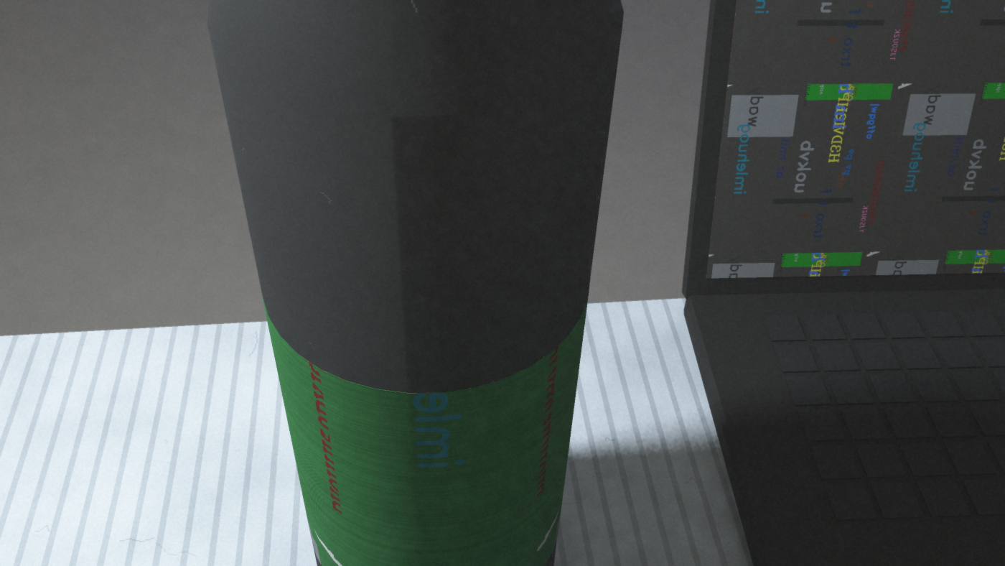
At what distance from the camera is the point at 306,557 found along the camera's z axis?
364 millimetres

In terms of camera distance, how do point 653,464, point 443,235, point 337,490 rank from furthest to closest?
point 653,464 → point 337,490 → point 443,235

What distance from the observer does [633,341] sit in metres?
0.452

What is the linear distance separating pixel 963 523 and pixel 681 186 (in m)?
1.411

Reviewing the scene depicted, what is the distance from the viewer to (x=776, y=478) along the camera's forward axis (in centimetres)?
38.1

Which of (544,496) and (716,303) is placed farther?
(716,303)

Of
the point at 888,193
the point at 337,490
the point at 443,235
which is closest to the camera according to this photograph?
the point at 443,235

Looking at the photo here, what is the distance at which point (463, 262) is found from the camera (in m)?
0.198

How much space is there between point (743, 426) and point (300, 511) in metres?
0.186

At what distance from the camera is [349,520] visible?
272 millimetres

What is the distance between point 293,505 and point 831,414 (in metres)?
0.229

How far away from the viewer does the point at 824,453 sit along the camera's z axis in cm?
38.9

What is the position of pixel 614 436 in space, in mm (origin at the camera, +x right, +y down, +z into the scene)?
(48, 66, 410)

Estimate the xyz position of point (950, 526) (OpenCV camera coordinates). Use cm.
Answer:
(17.4, 9.5, 36.7)

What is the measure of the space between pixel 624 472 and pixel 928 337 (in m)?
0.163

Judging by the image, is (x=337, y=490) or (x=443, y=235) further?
(x=337, y=490)

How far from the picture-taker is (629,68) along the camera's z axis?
80.41 inches

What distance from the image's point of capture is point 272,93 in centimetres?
17.7

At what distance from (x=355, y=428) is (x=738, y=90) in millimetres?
256

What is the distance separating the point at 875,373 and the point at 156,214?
4.753ft

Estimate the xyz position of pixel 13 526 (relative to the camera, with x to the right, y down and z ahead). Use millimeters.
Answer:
(-191, 95, 370)

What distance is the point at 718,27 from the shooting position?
0.404 meters

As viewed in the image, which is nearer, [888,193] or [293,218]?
[293,218]
